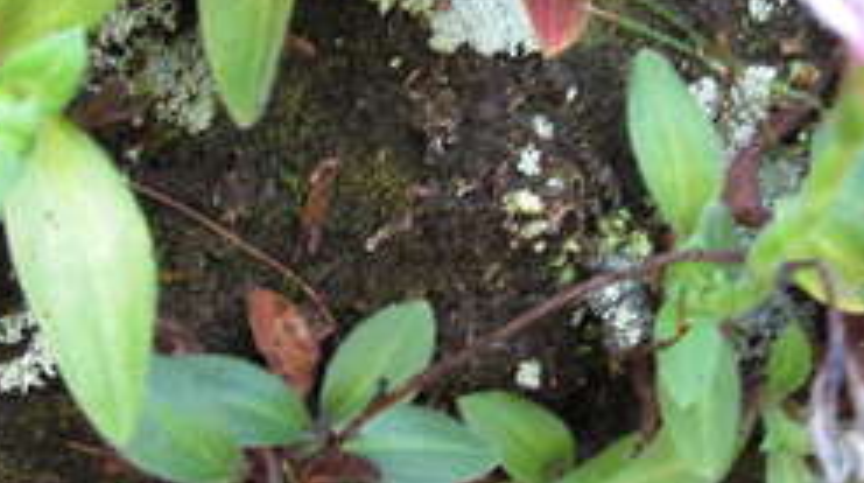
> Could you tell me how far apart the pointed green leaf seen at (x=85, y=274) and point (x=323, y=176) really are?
3.1 cm
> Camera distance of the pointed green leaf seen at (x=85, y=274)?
18.4 cm
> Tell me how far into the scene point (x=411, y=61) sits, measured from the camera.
21.2 cm
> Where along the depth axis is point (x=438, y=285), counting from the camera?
21.4 cm
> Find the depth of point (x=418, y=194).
21.2 cm
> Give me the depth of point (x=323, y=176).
21.1 cm
